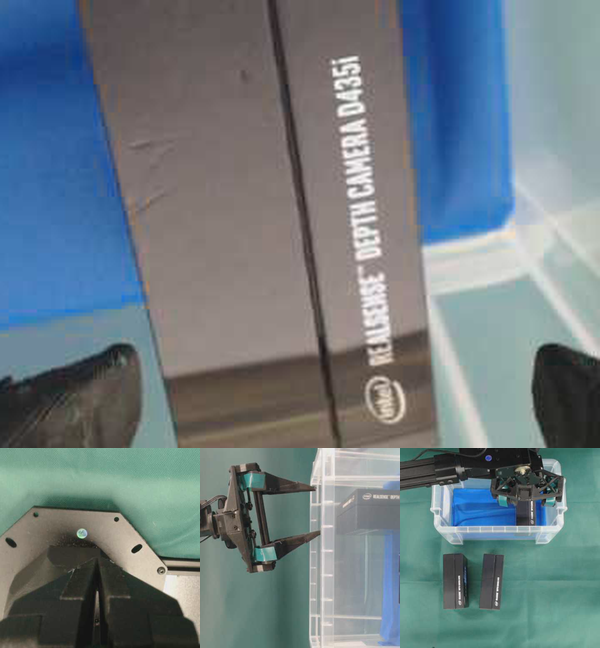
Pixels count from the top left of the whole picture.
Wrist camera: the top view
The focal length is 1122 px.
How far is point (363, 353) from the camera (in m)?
0.219
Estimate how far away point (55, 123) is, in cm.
28.2
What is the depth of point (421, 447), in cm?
23.2
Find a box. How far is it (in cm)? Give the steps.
Location: (261, 180)
Edges: (123, 205), (410, 152)
Size in pixels = √((410 − 123)² + (205 − 152)²) = 292 px
Real size ≈ 5.2 cm
Depth = focal length × real size ÷ size in pixels = 1122 × 5.2 ÷ 292 = 20.0 cm
